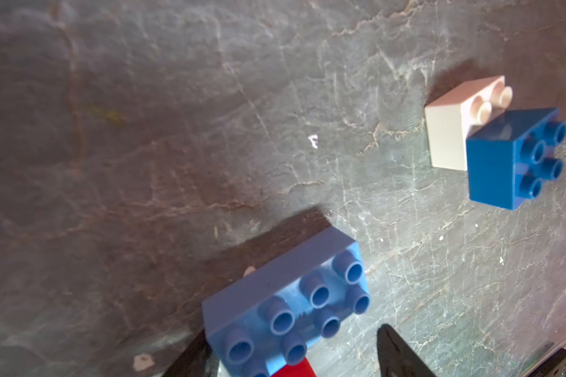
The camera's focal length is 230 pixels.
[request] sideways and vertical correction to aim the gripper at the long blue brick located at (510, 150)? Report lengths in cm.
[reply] 8.9 centimeters right, 6.4 centimeters up.
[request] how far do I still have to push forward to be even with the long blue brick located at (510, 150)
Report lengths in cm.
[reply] About 3.5 centimeters.
